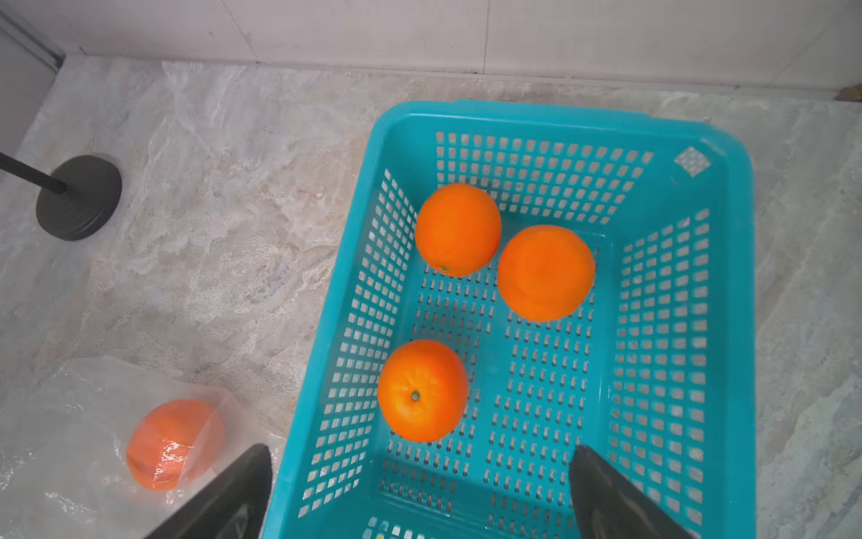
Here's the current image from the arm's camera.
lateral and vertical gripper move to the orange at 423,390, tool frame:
0.002 metres right and 0.087 metres down
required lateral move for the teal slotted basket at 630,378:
right
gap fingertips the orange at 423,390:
0.144 metres
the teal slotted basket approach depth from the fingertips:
0.126 metres
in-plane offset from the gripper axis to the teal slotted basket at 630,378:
0.170 metres right and 0.086 metres down
